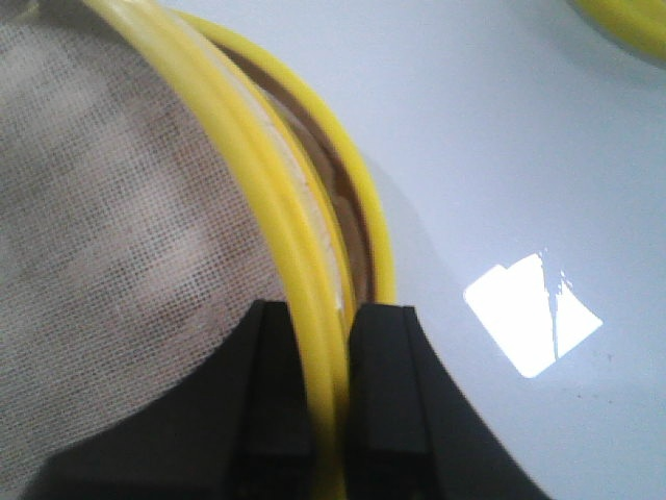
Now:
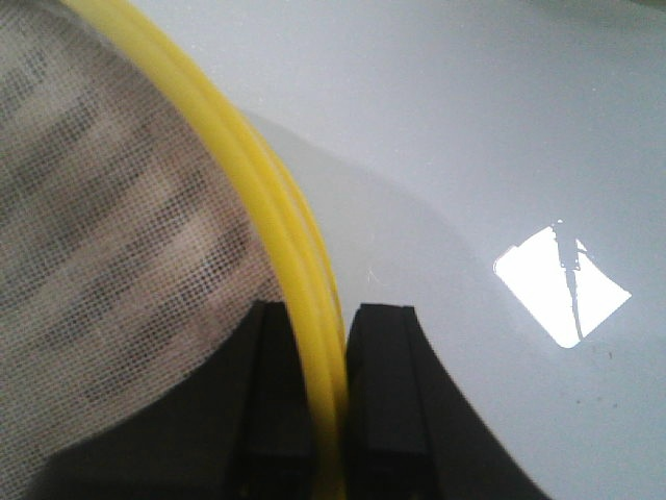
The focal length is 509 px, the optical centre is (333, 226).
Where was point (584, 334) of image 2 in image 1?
[559, 356]
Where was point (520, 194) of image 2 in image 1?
[517, 223]
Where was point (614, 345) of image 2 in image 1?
[585, 365]
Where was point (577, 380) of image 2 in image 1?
[550, 394]
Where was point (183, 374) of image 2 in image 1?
hidden
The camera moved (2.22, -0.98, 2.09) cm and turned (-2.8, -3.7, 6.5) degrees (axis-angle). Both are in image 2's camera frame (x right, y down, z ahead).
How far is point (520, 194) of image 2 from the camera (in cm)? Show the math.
In image 1: (517, 223)
Lens distortion: small
Without the rotation = (517, 223) rotated by (2.8, 3.7, -6.5) degrees = (553, 174)
Parallax in x = 553 − 520 = 33 px
Pixels from centre = 553 − 333 = 220 px
Depth = (focal length × move right − pixels from centre × move ahead) / parallax = (509 × 2.22 − 220 × 2.09) / 33 = (1129.98 − 459.8) / 33 = 670.18 / 33 = 20.3 cm
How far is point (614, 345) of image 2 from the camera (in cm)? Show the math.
In image 1: (585, 365)
Lens distortion: small
Without the rotation = (585, 365) rotated by (2.8, 3.7, -6.5) degrees = (638, 311)
Parallax in y = 311 − 345 = -34 px
Pixels from centre = 311 − 226 = 85 px
Depth = (focal length × move down − pixels from centre × move ahead) / parallax = (509 × (-0.98) − 85 × 2.09) / (-34) = (-498.82 − 177.65) / (-34) = -676.47 / (-34) = 19.9 cm
